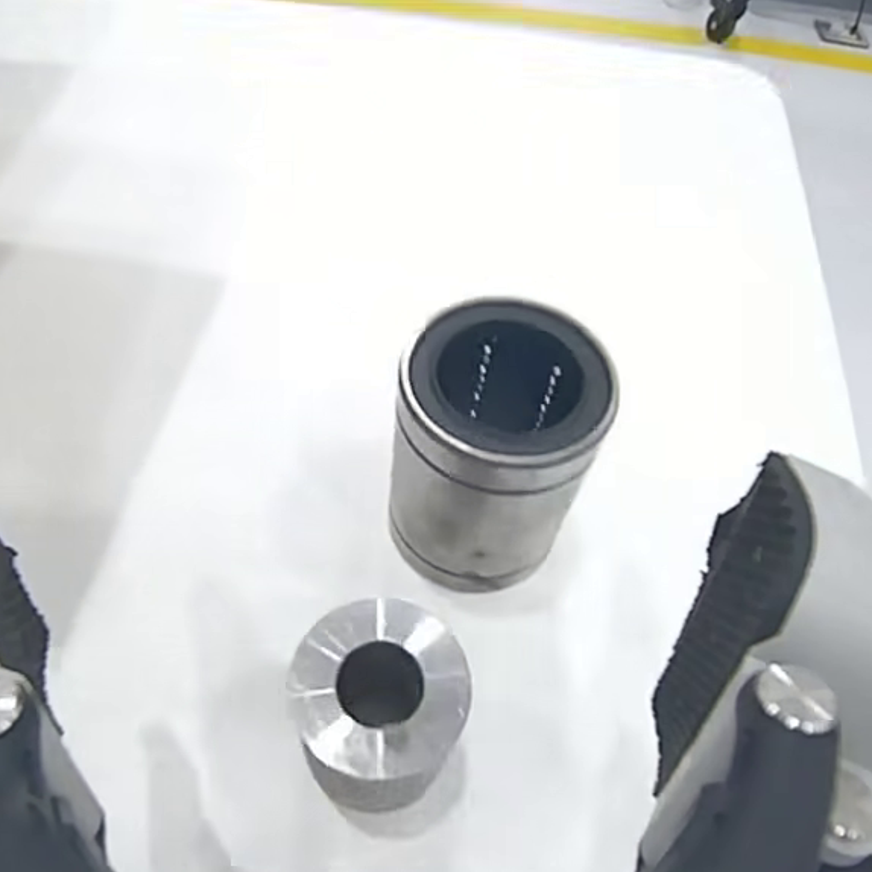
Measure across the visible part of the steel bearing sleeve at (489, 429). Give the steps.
True size: about 8.0 cm
Opposite edges: (420, 571), (549, 307)
Apparent size = sqrt((549 - 420)^2 + (571 - 307)^2) = 294 px
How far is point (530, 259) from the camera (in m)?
0.288
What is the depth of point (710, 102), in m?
0.351
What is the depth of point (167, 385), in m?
0.250
